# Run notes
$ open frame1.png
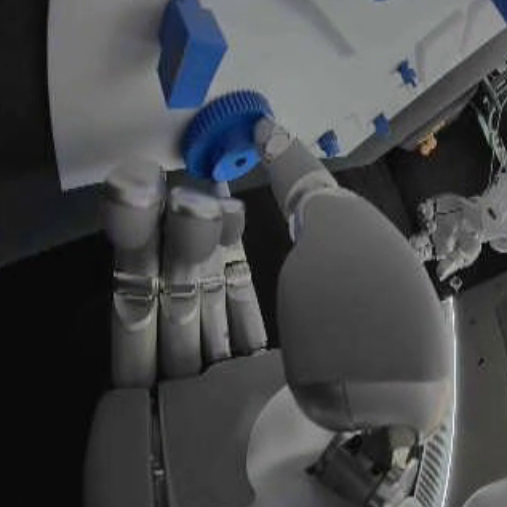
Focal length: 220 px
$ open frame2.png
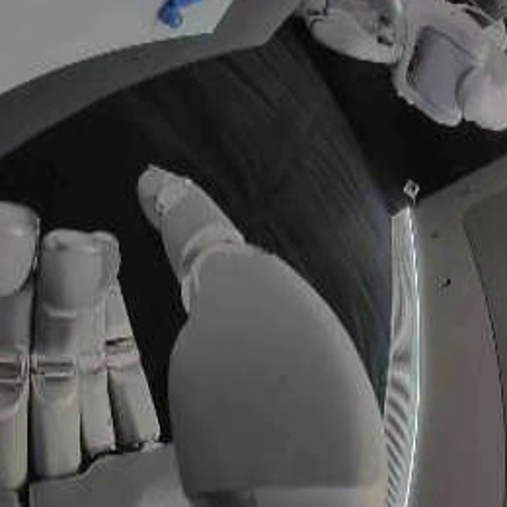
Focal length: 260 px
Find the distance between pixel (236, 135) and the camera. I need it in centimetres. 114.4
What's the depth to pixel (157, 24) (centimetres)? 23.7
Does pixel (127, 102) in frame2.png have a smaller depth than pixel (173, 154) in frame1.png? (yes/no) No
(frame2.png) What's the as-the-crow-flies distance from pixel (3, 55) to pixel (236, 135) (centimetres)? 109.1
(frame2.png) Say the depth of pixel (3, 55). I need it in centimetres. 10.0
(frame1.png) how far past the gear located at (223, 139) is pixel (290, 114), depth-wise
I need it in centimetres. 3.5
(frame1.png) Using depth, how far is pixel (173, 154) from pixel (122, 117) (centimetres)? 4.4
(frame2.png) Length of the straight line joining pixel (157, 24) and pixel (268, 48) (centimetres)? 181.8
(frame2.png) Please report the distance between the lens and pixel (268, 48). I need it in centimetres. 175.2
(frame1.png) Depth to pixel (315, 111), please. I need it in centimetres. 15.6
